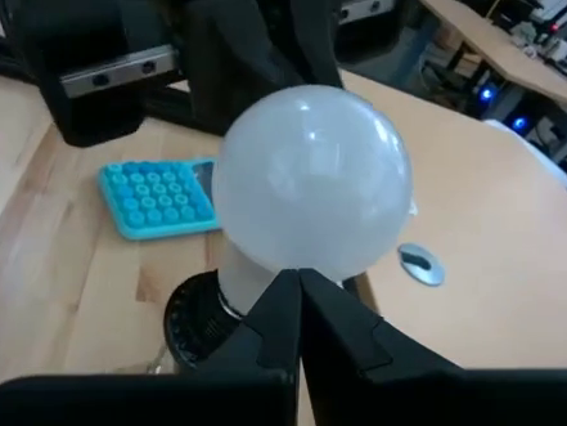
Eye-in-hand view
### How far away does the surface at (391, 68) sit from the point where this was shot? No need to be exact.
roughly 365 cm

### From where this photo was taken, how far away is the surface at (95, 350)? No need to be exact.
roughly 34 cm

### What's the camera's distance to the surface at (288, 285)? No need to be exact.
roughly 9 cm

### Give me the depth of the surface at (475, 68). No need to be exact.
roughly 348 cm

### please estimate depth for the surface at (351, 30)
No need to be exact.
roughly 23 cm

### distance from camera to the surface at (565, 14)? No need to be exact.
roughly 340 cm

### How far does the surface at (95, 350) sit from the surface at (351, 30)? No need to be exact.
roughly 31 cm

